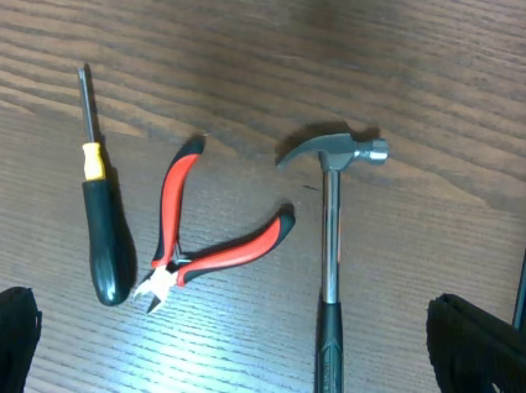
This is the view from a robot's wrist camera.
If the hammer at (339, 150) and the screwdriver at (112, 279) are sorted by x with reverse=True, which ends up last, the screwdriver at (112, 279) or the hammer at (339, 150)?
the screwdriver
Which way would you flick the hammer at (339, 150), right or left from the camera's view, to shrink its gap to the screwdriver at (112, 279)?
left
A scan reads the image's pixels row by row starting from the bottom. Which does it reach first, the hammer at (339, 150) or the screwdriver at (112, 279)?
the screwdriver
